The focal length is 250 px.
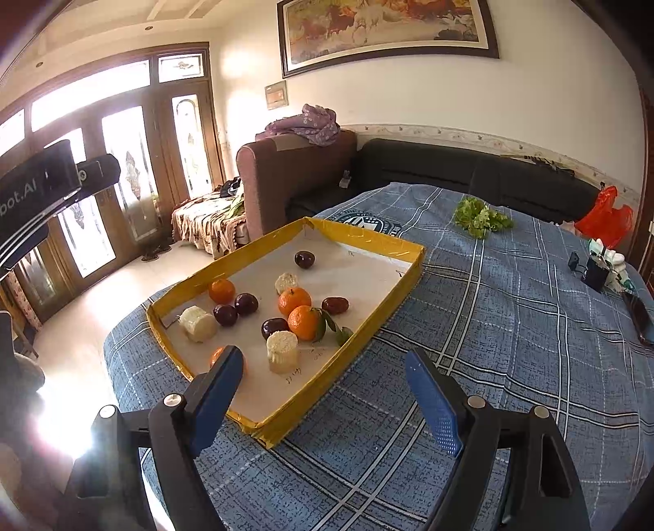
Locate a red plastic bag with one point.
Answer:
[605, 217]

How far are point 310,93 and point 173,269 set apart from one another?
6.750 ft

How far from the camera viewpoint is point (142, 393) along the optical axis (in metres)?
0.185

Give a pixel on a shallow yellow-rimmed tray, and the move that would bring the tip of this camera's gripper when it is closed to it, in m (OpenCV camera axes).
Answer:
(363, 241), offset (0.064, -0.101, 0.265)

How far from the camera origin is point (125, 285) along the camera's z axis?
1893 mm

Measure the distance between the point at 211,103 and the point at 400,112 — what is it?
252.9 cm

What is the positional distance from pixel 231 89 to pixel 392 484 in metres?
3.479

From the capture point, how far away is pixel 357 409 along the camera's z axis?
191mm

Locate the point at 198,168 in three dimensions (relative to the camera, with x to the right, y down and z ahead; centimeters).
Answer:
(-162.0, -148.3, 273.4)

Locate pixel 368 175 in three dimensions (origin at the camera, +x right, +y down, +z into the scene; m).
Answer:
(0.317, -0.741, 1.622)

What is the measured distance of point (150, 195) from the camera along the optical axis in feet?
7.706

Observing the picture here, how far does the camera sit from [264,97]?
6.860ft

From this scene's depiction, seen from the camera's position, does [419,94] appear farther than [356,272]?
Yes

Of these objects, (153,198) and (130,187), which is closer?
(130,187)

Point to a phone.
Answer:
(639, 319)

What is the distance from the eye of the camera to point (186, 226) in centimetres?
214.5

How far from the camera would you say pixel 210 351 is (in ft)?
0.808

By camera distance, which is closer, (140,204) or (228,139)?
(140,204)

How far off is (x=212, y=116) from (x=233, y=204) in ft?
6.178

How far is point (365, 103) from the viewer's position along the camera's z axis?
1589mm
